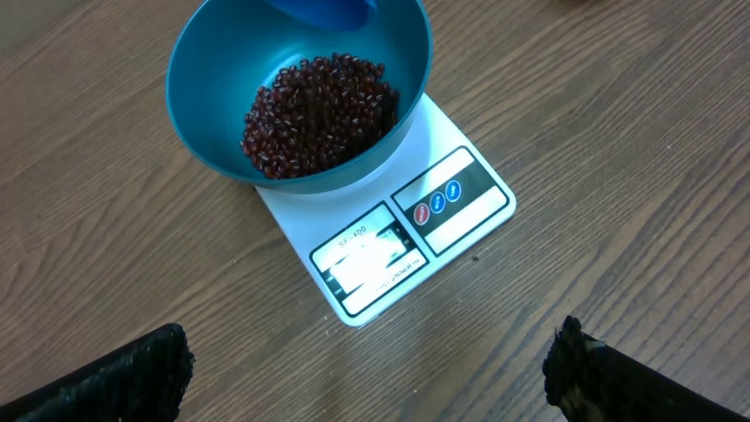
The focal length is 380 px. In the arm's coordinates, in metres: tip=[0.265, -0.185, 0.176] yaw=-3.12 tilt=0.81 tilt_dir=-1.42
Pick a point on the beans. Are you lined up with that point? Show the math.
Beans: at (316, 111)
Spot straight below the gripper: (409, 349)
Gap right in the image ≈ -0.060 m
Gap up in the image ≈ 0.159 m
Image right, in the arm's axes = (cos(yaw), sin(yaw)) = (cos(-3.12), sin(-3.12)) = (-1.000, -0.022)
Image up, in the arm's axes = (-sin(yaw), cos(yaw)) = (0.022, -1.000)
Move = gap right × image right + gap up × image up = -0.060 × (-1.000, -0.022) + 0.159 × (0.022, -1.000) = (0.063, -0.158) m
New position = tip + move = (0.265, -0.185) + (0.063, -0.158) = (0.328, -0.343) m
Length of the move = √(0.063² + (-0.158)²) = 0.170 m
Lined up (within 0.02 m)? 0.170 ≥ 0.02, so no
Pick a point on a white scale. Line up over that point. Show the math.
White scale: at (403, 235)
Spot straight below the gripper: (409, 349)
Gap right in the image ≈ -0.001 m
Gap up in the image ≈ 0.077 m
Image right, in the arm's axes = (cos(yaw), sin(yaw)) = (cos(-3.12), sin(-3.12)) = (-1.000, -0.022)
Image up, in the arm's axes = (-sin(yaw), cos(yaw)) = (0.022, -1.000)
Move = gap right × image right + gap up × image up = -0.001 × (-1.000, -0.022) + 0.077 × (0.022, -1.000) = (0.003, -0.077) m
New position = tip + move = (0.265, -0.185) + (0.003, -0.077) = (0.268, -0.262) m
Length of the move = √(0.003² + (-0.077)²) = 0.077 m
Lined up to begin with (within 0.02 m)? 0.077 ≥ 0.02, so no
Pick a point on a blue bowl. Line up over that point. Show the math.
Blue bowl: at (206, 81)
Spot straight below the gripper: (409, 349)
Gap right in the image ≈ -0.132 m
Gap up in the image ≈ 0.175 m
Image right, in the arm's axes = (cos(yaw), sin(yaw)) = (cos(-3.12), sin(-3.12)) = (-1.000, -0.022)
Image up, in the arm's axes = (-sin(yaw), cos(yaw)) = (0.022, -1.000)
Move = gap right × image right + gap up × image up = -0.132 × (-1.000, -0.022) + 0.175 × (0.022, -1.000) = (0.136, -0.172) m
New position = tip + move = (0.265, -0.185) + (0.136, -0.172) = (0.401, -0.357) m
Length of the move = √(0.136² + (-0.172)²) = 0.219 m
Lined up to begin with (within 0.02 m)? 0.219 ≥ 0.02, so no
